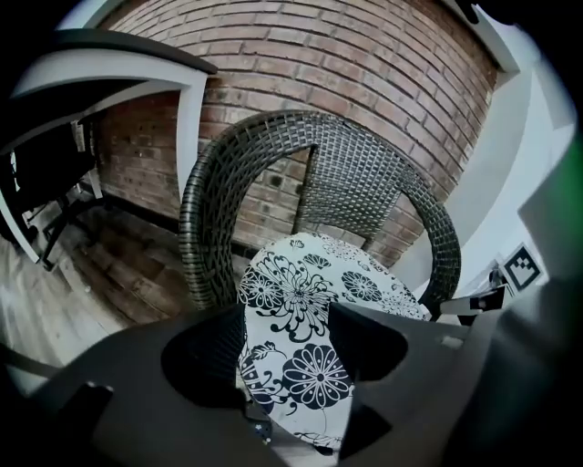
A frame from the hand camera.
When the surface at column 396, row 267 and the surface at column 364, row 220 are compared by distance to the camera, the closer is the surface at column 364, row 220.
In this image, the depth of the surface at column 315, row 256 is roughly 0.301 meters.
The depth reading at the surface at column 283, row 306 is 0.183 meters.
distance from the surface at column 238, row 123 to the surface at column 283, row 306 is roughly 0.251 meters
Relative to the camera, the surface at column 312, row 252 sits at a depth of 0.307 meters.
